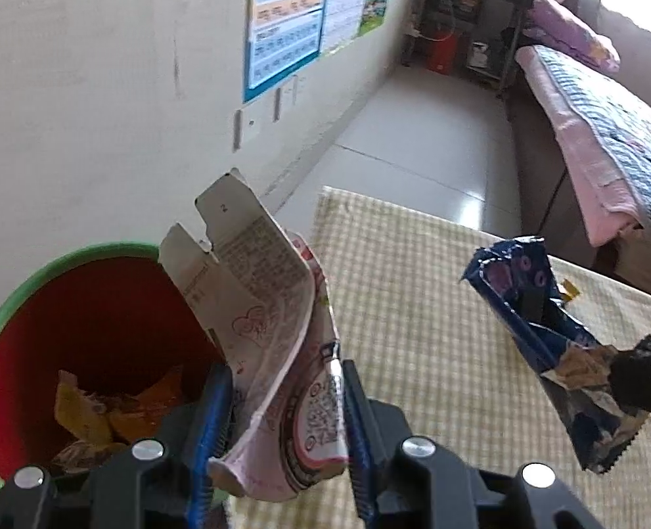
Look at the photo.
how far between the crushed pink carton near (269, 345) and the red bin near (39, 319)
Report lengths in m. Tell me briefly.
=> From the crushed pink carton near (269, 345) to the red bin near (39, 319) it is 0.299 m.
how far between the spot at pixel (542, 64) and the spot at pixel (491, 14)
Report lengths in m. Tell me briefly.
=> From the spot at pixel (542, 64) to the spot at pixel (491, 14) it is 1.031 m.
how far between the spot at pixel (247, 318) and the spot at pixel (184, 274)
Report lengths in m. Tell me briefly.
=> From the spot at pixel (247, 318) to the spot at pixel (184, 274) it is 0.028 m.
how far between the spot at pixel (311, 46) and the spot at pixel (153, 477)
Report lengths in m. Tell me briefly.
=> From the spot at pixel (311, 46) to the spot at pixel (153, 477) it is 1.028 m.
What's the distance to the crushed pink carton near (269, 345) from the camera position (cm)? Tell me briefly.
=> The crushed pink carton near (269, 345) appears at a camera distance of 11.5 cm.
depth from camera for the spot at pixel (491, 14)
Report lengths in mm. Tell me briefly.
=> The z-distance from the camera to the spot at pixel (491, 14) is 2146 mm.
